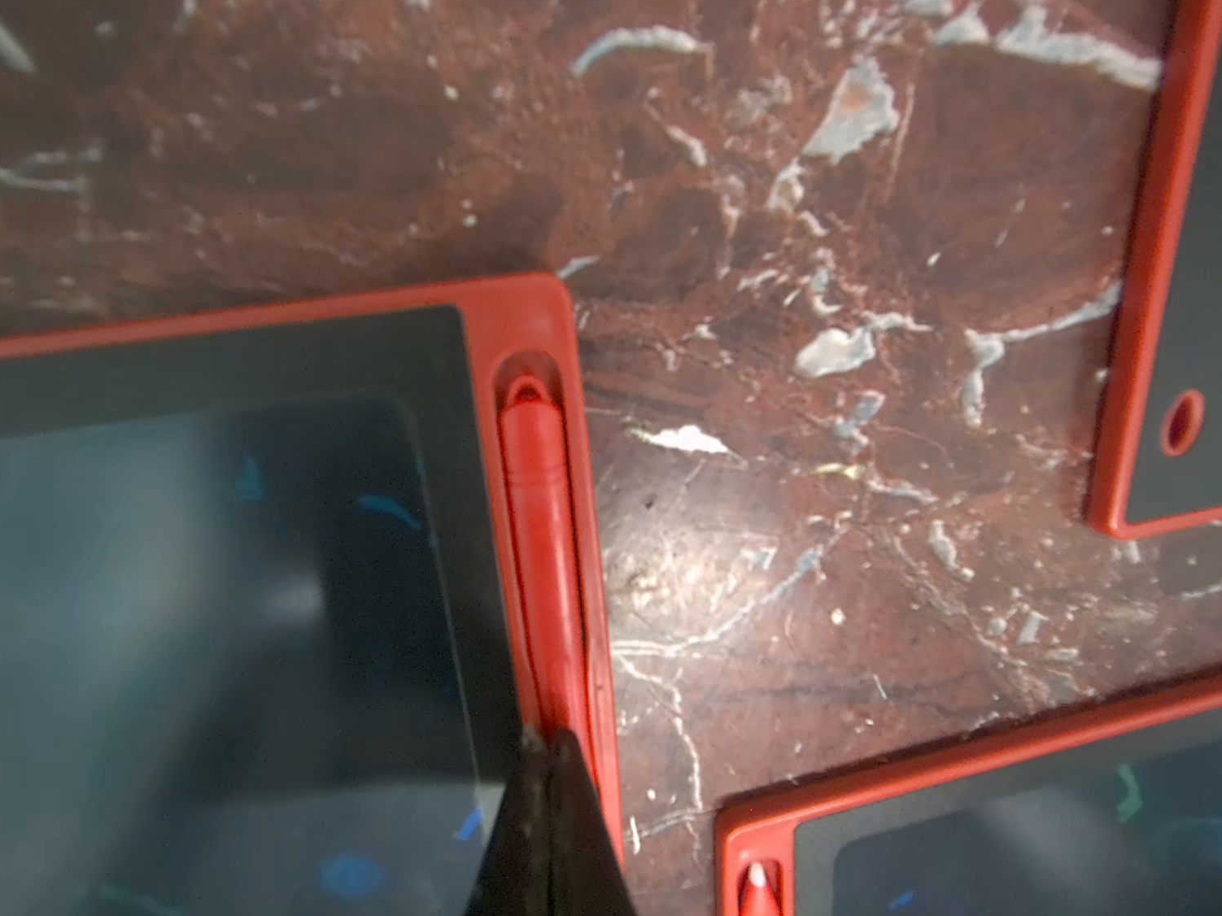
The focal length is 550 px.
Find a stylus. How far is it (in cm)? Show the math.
Position in the image: (528, 420)
Edges: (527, 375), (561, 727)
Span in pixels = sqrt((561 - 527)^2 + (727 - 375)^2) = 354 px
Actual span ≈ 5.5 cm
Distance = focal length * actual span / span in pixels = 550 * 5.5 / 354 = 8.5 cm
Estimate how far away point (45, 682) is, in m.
0.083
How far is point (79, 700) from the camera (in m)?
0.084
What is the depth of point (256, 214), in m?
0.071
